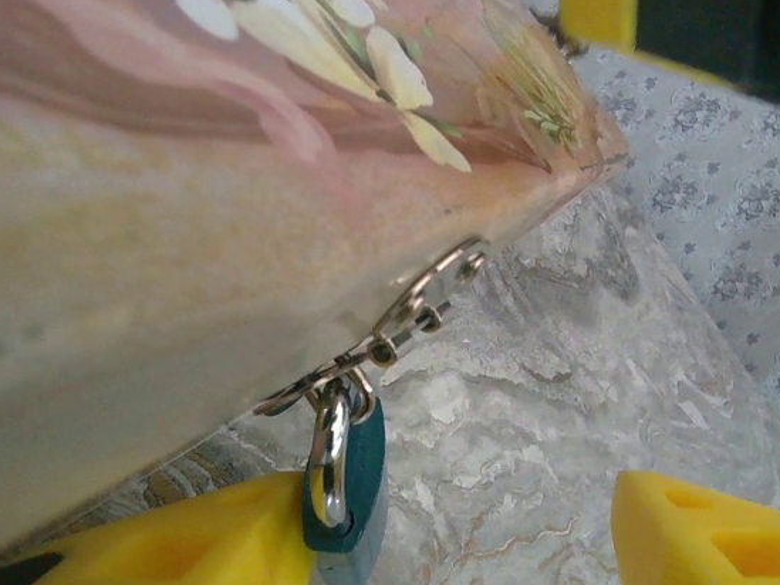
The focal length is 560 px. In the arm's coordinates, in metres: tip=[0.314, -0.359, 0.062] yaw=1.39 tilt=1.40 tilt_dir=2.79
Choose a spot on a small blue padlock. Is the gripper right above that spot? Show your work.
Small blue padlock: pixel (345, 482)
Spot straight below the gripper: (309, 581)
Error right in the image ~ -0.022 m, after correcting for the viewing angle (in raw pixels, the point is right of the landing spot)
Error up in the image ~ -0.005 m, after correcting for the viewing angle (in raw pixels, the point is above the landing spot)
Image right, in the arm's axes = (cos(yaw), sin(yaw)) = (cos(1.39), sin(1.39)) = (0.180, 0.984)
Image up, in the arm's axes = (-sin(yaw), cos(yaw)) = (-0.984, 0.180)
Move = error right * image right + error up * image up = -0.022 * (0.180, 0.984) + (-0.005) * (-0.984, 0.180) = (0.001, -0.023) m
Target = tip + move = (0.314, -0.359) + (0.001, -0.023) = (0.315, -0.382) m
Length of the move = sqrt(0.001**2 + (-0.023)**2) = 0.023 m
Lined up (within 0.02 m)? 0.023 >= 0.02, so no
